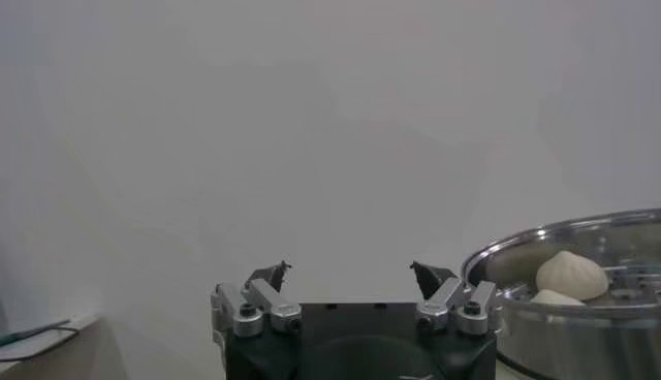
How far from the camera would you say pixel column 637, row 257 is? (Unit: m)
Answer: Estimated at 0.432 meters.
How far away does pixel column 395, row 70 sit from the point where this was shot? (Unit: m)
Answer: I'd estimate 0.633 meters.
what depth is pixel column 71, row 109 at
(Unit: m)
Answer: Pixel column 71, row 109 sits about 0.647 meters away.
Tell me how far into the scene pixel column 139, row 173 sits, measured from the camera. (Unit: m)
Answer: Roughly 0.657 meters.
Depth reading at pixel column 120, row 50? (Unit: m)
Answer: I'd say 0.637 meters.
How far does pixel column 395, row 70 sit from pixel column 557, row 143? (Unit: m)
Answer: It comes to 0.335 meters.
